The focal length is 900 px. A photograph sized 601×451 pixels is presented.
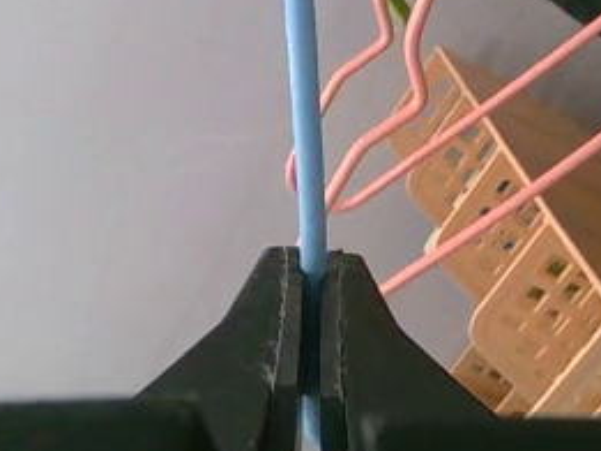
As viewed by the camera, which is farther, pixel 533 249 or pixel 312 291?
pixel 533 249

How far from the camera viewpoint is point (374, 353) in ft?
0.319

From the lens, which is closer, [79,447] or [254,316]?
[79,447]

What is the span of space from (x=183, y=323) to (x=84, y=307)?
0.267 feet

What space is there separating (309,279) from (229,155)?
0.582m

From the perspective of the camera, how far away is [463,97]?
0.577m

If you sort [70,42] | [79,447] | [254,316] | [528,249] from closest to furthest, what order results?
1. [79,447]
2. [254,316]
3. [528,249]
4. [70,42]

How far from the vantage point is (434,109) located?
0.669 metres

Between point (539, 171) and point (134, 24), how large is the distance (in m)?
0.312

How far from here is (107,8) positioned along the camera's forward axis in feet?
2.090

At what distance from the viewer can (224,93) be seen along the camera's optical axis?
67.8cm

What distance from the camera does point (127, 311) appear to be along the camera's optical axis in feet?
2.460

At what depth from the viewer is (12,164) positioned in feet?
2.228

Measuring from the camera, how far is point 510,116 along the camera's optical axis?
0.581 metres

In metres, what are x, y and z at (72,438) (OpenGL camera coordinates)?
(-0.008, -0.008, -0.034)

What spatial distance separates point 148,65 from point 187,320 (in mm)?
221

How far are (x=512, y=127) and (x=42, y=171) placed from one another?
0.351 m

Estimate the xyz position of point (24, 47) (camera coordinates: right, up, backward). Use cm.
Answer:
(-19.7, 12.8, -64.1)

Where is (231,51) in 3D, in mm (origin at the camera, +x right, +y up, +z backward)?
(-51, 130, -665)

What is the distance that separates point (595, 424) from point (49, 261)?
716 mm

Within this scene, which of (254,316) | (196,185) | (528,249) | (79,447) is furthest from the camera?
(196,185)

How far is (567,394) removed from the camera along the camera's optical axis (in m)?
0.400

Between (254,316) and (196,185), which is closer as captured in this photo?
(254,316)
